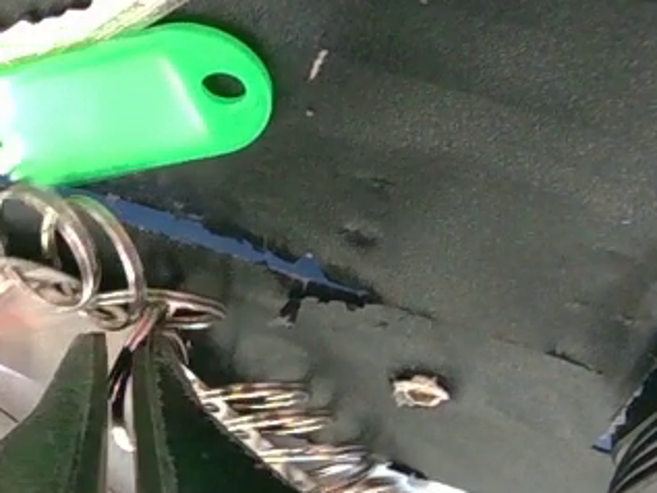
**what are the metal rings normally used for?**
holding keys or tags together

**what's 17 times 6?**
17 times 6 is 102.

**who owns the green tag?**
can't tell from the photo

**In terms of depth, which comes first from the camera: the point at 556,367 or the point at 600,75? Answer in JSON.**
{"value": "point at 600,75"}

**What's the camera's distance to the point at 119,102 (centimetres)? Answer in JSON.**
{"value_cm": 12.1}

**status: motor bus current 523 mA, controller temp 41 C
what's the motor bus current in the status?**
The motor bus current is 523 mA.

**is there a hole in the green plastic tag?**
Yes, there's a hole near its rounded end.

